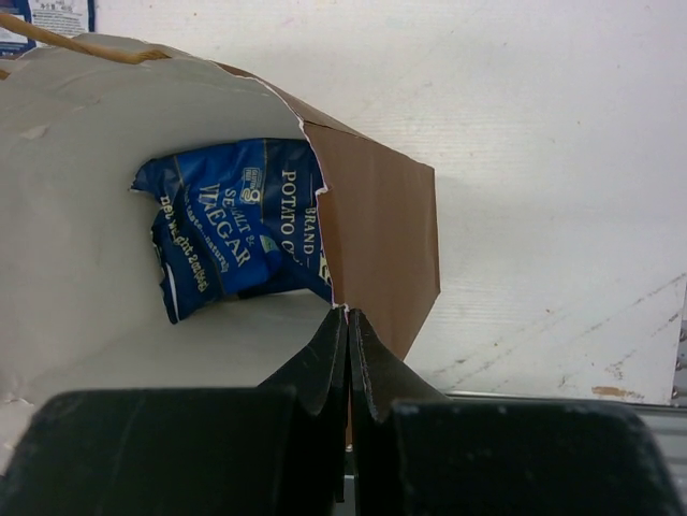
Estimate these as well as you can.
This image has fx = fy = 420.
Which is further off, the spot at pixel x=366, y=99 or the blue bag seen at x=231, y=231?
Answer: The spot at pixel x=366, y=99.
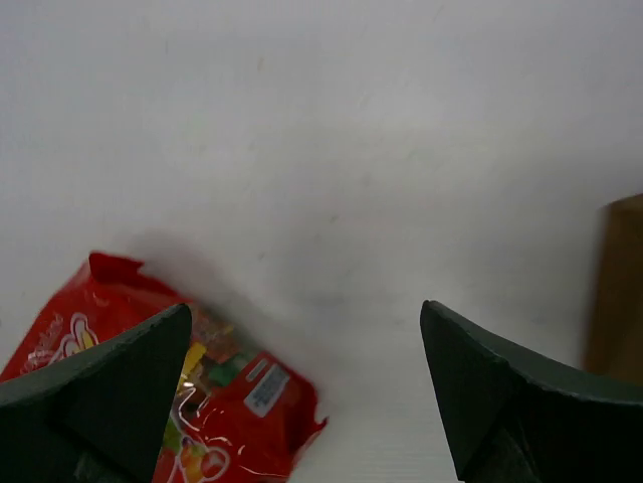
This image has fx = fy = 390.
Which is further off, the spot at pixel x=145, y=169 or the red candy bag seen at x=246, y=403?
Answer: The spot at pixel x=145, y=169.
